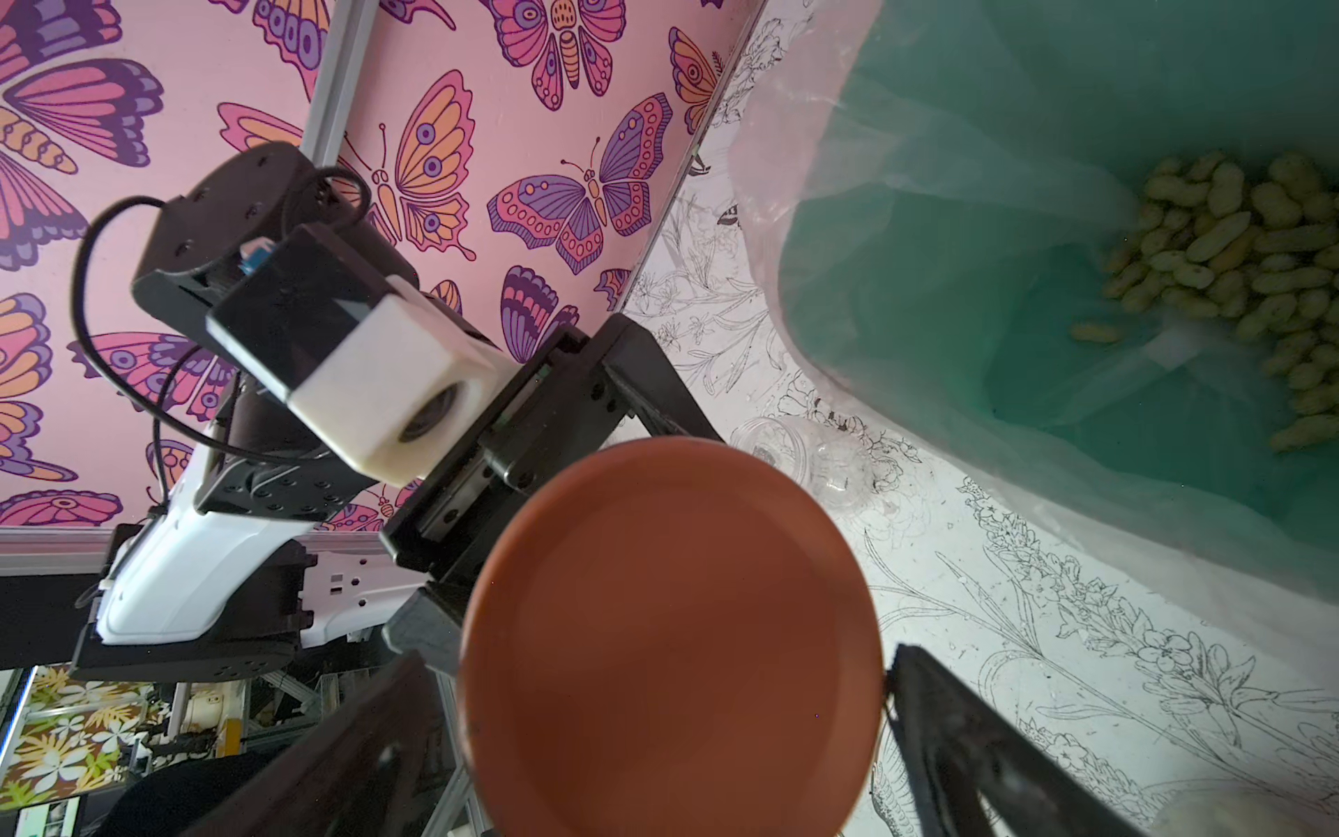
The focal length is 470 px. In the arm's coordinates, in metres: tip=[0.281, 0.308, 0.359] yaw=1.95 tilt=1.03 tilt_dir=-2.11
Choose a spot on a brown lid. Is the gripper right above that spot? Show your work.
Brown lid: at (667, 637)
Going straight down, the gripper lands at: (660, 679)
Error right in the image ~ 0.009 m
Error up in the image ~ 0.008 m
Image right, in the arm's axes = (cos(yaw), sin(yaw)) = (cos(1.95), sin(1.95)) = (-0.370, 0.929)
Image up, in the arm's axes = (-sin(yaw), cos(yaw)) = (-0.929, -0.370)
Move = error right * image right + error up * image up = 0.009 * (-0.370, 0.929) + 0.008 * (-0.929, -0.370) = (-0.011, 0.005) m
New position = tip + move = (0.281, 0.308) + (-0.011, 0.005) = (0.270, 0.313) m
Distance to move = sqrt((-0.011)**2 + 0.005**2) = 0.012 m
Lined up (within 0.02 m)? 0.012 < 0.02, so yes
